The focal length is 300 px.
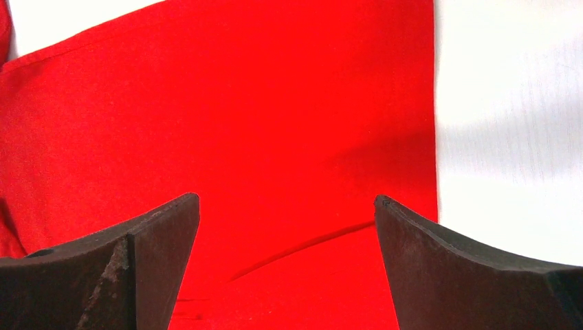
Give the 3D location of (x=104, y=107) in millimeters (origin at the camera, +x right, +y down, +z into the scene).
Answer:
(-169, -49, 259)

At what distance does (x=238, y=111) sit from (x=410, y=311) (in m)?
0.173

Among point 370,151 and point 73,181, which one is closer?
point 370,151

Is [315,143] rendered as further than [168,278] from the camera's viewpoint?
Yes

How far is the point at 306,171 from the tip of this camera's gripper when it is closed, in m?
0.070

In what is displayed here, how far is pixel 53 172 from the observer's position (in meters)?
0.289

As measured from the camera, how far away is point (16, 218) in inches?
12.41

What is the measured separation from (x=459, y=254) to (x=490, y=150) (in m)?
0.137

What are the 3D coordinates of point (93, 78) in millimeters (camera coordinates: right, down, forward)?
(-178, -74, 257)

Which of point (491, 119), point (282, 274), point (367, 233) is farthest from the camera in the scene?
point (282, 274)

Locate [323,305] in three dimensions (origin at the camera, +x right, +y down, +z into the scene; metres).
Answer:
(0.020, 0.110, 0.230)

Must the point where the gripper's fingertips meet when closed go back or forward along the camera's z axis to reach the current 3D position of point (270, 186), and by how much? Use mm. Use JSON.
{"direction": "forward", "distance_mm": 78}

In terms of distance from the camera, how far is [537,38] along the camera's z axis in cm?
16.7

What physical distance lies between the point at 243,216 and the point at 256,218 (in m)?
0.012

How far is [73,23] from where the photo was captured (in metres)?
0.254

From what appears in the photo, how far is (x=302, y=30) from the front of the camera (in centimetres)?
20.2

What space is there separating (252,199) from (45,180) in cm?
22.5

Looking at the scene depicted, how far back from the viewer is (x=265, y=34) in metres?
0.209

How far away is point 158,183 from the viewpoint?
0.255 metres

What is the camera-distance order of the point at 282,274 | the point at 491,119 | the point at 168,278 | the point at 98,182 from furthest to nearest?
the point at 98,182 → the point at 282,274 → the point at 491,119 → the point at 168,278

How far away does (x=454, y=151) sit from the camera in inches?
7.41

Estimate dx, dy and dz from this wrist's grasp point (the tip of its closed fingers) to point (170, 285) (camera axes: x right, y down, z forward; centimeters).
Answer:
(-4.4, 2.9, -3.3)

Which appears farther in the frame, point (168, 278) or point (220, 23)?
point (220, 23)

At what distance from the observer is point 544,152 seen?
175 millimetres

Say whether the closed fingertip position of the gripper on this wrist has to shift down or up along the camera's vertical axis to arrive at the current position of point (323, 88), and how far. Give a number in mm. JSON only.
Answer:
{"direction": "up", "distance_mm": 70}

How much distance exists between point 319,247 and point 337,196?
0.042 m

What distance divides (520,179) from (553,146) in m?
0.025
